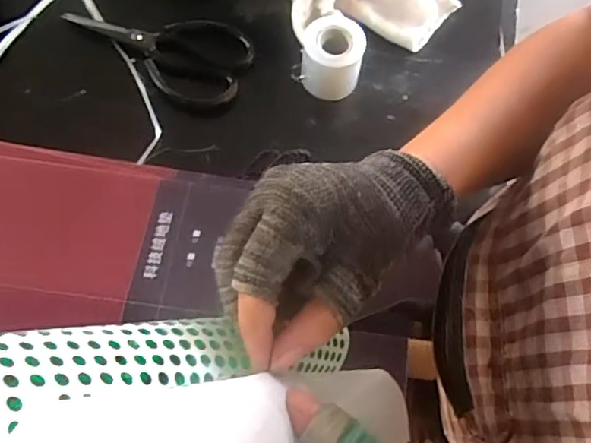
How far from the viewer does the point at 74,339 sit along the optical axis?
21.0 cm

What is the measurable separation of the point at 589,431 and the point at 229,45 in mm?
538

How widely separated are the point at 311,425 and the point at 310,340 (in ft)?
0.116

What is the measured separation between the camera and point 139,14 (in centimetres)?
76.7

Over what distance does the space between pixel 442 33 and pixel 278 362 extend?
1.725 feet

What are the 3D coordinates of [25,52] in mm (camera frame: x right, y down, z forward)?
(-298, -189, 619)

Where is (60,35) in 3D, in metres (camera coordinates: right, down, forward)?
(-0.265, -0.211, 0.629)

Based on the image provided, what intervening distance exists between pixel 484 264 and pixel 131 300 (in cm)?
24.4

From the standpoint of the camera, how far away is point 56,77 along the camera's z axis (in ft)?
2.005

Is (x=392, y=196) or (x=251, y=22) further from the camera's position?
(x=251, y=22)

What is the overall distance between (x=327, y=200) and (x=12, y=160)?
32.3cm

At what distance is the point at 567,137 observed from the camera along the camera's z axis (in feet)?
0.920

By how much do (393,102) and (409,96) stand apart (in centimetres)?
2.0

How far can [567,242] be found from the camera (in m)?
0.263

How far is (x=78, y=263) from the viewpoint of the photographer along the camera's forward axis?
41.9 cm

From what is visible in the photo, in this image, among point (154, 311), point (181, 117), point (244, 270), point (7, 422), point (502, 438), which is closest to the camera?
point (7, 422)

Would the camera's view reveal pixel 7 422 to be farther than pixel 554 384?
No

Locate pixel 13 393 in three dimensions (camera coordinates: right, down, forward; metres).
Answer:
(-0.086, 0.052, 0.176)

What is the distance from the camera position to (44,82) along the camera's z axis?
0.609 m

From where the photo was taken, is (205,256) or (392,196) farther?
(205,256)

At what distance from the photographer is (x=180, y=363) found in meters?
0.230

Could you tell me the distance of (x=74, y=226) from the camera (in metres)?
0.434

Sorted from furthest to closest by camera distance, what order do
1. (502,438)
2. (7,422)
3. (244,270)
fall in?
1. (502,438)
2. (244,270)
3. (7,422)
